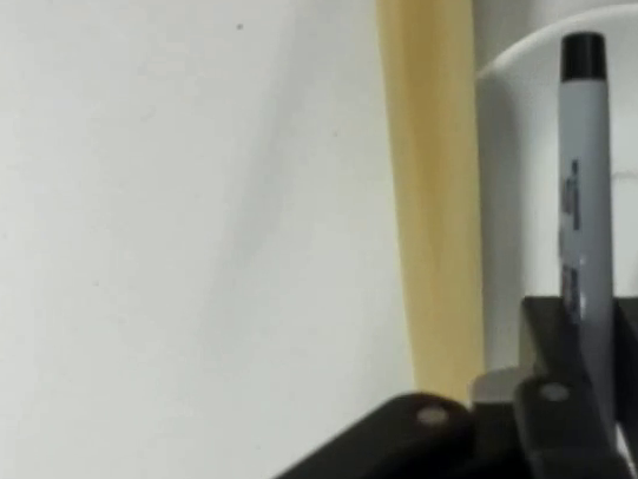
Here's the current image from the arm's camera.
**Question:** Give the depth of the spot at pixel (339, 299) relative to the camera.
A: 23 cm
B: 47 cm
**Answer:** A

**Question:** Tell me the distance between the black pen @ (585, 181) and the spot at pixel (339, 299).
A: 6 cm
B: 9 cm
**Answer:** B

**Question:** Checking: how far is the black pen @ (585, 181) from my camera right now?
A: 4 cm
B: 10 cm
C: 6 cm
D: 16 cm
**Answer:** D

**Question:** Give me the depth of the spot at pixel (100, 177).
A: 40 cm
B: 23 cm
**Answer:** B

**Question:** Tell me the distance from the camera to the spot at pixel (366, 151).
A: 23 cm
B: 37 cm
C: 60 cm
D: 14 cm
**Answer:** A

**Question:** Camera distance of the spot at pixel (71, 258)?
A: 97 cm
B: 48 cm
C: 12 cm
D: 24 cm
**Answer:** D

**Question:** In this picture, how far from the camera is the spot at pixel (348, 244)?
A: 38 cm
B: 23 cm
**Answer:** B

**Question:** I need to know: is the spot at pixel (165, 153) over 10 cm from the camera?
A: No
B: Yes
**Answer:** B

